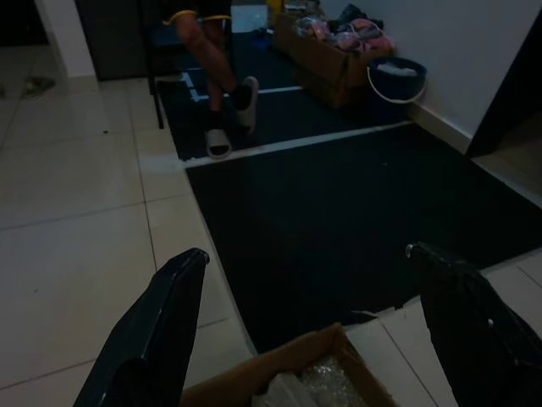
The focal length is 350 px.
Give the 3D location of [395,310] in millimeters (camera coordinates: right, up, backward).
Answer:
(338, -303, -993)

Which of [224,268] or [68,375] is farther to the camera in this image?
[224,268]

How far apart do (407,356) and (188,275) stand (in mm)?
961

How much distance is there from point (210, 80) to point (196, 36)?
0.794ft

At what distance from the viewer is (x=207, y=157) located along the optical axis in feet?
4.86

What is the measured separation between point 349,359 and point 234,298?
1.196ft

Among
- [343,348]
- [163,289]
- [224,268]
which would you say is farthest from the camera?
[224,268]

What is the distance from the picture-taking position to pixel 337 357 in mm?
801

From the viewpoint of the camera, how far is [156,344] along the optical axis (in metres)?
0.07

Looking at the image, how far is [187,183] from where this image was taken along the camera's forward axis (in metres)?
1.35

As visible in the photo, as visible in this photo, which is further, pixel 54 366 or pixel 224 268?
pixel 224 268

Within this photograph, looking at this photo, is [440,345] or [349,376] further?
[349,376]

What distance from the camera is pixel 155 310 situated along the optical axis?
0.246 ft

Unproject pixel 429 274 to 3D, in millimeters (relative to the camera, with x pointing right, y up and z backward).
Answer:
(45, -21, -103)

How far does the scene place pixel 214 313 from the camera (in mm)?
946

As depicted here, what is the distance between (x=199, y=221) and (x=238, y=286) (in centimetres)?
29.8

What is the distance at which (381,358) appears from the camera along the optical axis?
893 mm

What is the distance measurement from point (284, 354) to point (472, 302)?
72.7 cm

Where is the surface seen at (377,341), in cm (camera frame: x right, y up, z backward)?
(26.7, -36.3, -92.4)

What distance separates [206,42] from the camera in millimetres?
1255

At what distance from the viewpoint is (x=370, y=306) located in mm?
993

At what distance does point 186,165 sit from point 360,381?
1026 mm

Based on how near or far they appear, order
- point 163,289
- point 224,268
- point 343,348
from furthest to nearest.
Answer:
point 224,268 → point 343,348 → point 163,289
